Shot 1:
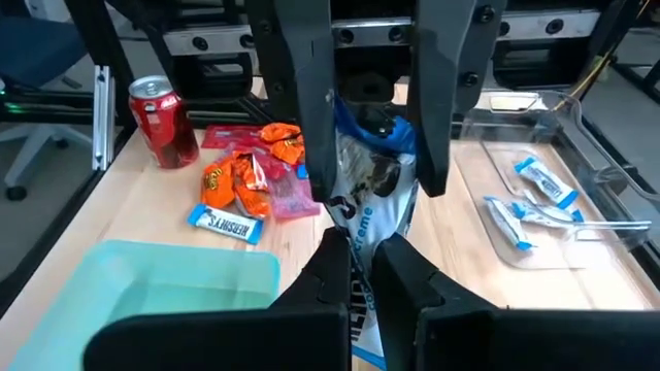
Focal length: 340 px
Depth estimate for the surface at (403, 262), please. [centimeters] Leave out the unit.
7.9
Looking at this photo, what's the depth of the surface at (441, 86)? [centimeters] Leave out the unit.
9.5
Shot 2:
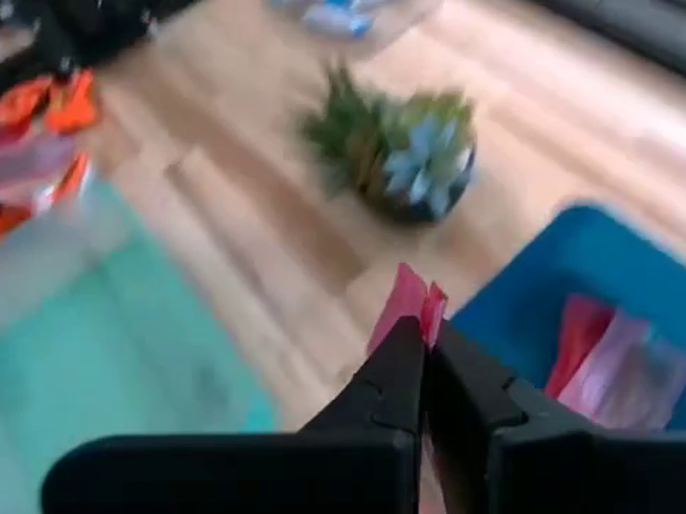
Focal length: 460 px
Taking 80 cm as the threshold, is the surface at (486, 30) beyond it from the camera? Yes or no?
No
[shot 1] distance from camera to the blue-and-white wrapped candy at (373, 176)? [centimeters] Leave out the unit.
9.6
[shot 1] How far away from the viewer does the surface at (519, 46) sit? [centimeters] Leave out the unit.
14.5
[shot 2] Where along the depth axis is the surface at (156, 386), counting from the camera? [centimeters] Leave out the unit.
36.7
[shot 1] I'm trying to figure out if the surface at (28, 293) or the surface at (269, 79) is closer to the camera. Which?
surface at (269, 79)
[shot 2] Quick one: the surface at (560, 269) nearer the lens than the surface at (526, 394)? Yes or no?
No
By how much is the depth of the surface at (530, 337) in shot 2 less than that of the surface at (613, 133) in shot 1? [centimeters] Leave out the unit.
189.3
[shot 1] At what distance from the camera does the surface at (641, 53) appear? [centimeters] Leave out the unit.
299.9
